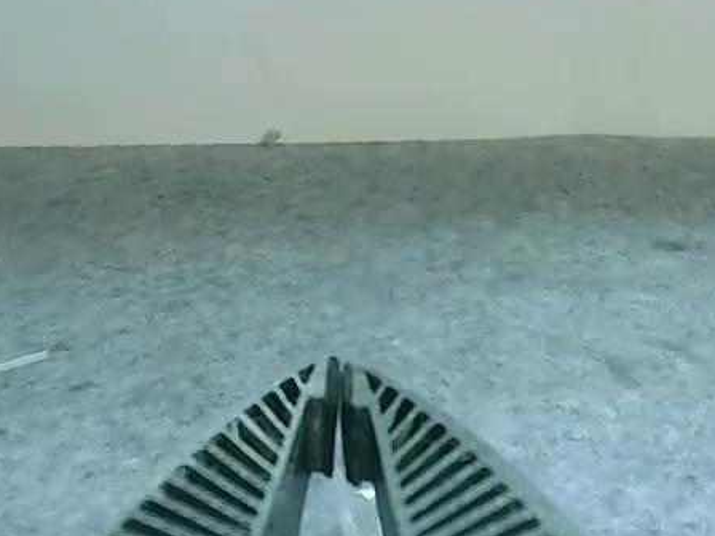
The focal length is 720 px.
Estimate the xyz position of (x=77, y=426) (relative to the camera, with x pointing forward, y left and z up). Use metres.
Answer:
(0.283, 0.106, -0.060)

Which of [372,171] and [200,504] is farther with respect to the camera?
[372,171]

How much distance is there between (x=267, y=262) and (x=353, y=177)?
9.5cm

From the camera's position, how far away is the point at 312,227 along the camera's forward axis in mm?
393

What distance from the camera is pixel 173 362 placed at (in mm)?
311

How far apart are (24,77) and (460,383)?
1.045 ft

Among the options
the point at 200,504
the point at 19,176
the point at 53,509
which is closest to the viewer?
the point at 200,504

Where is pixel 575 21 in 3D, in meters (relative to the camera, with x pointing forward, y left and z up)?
(0.434, -0.135, 0.153)

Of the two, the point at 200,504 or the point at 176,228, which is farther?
the point at 176,228

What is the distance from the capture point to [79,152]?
0.455 metres

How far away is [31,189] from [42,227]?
0.043 metres

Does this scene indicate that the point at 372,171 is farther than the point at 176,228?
Yes

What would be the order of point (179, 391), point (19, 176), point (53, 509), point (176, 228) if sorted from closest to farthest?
point (53, 509), point (179, 391), point (176, 228), point (19, 176)

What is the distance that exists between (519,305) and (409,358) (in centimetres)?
6.6

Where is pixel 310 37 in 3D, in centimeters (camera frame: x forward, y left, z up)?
(43.0, 2.8, 13.9)

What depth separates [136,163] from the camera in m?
0.445

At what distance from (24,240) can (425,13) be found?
257 mm

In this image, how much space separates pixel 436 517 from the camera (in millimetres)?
87

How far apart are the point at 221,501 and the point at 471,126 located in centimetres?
41.5

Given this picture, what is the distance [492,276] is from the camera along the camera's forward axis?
1.183 feet

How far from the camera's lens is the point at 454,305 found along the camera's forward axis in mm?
343

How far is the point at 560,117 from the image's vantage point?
0.473 meters

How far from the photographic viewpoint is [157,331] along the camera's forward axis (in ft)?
1.071
